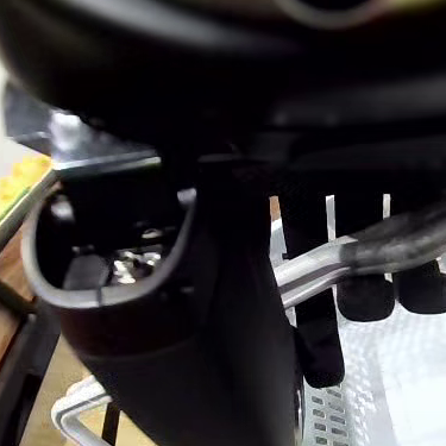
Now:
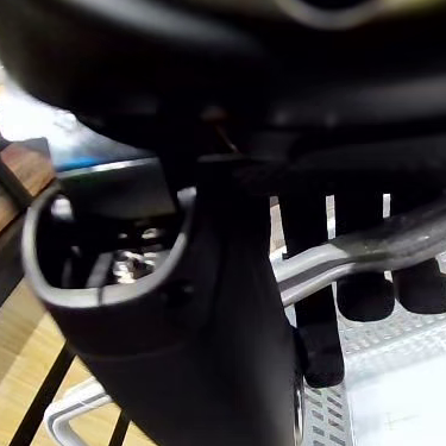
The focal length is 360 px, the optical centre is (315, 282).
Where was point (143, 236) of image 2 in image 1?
on the gripper
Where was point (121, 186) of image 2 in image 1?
on the gripper
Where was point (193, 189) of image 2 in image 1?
on the gripper
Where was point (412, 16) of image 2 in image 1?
on the gripper
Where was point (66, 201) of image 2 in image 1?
on the gripper
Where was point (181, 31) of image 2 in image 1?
on the gripper
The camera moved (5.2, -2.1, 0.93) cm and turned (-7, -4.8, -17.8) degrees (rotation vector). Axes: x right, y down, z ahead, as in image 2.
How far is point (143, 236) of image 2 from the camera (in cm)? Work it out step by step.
In image 1: it moves with the camera, so can't triangulate
Depth by eye ≈ 5.9 cm
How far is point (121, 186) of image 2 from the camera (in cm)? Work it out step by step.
In image 1: it moves with the camera, so can't triangulate
Depth by eye ≈ 5.4 cm
